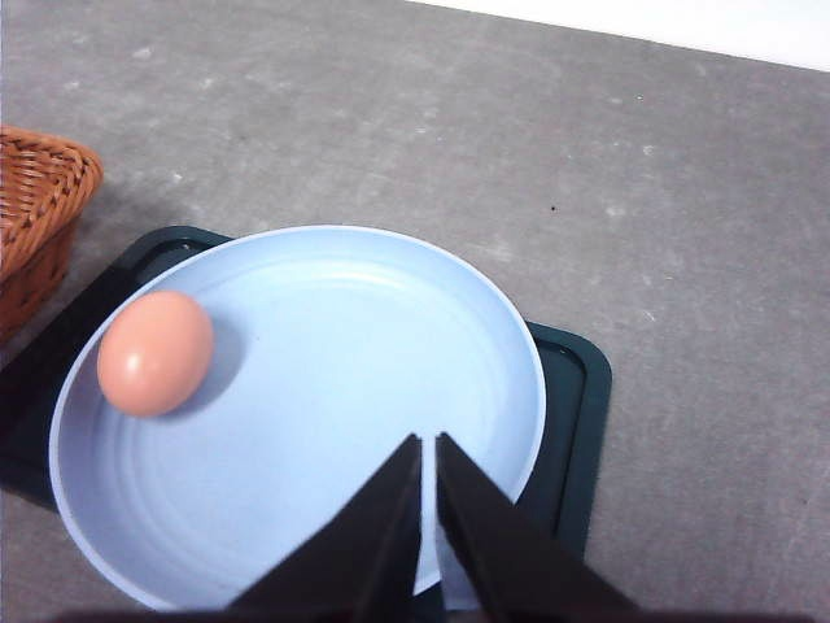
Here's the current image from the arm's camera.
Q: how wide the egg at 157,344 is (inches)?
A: 1.7
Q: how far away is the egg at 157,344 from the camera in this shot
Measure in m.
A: 0.238
